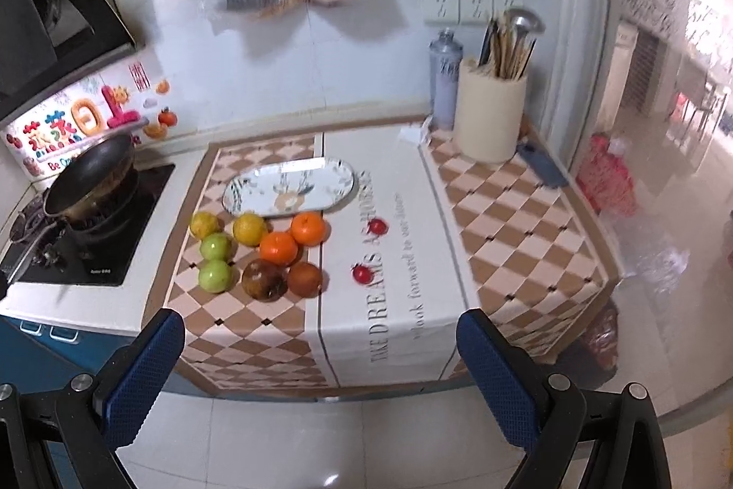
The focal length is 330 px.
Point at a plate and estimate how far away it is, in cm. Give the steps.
Position in the image: (288, 189)
Edge pixels: (222, 197), (356, 179)
Size in pixels = √((356 − 222)² + (197 − 179)²) = 135 px
Real size ≈ 28.8 cm
Distance from the camera = focal length × real size ÷ size in pixels = 330 × 28.8 ÷ 135 = 70.4 cm
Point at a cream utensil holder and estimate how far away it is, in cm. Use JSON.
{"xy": [490, 114], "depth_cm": 57.1}
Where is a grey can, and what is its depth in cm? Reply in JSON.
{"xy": [445, 80], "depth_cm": 67.1}
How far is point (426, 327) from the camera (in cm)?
46.0
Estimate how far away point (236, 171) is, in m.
0.785
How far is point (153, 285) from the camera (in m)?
0.583
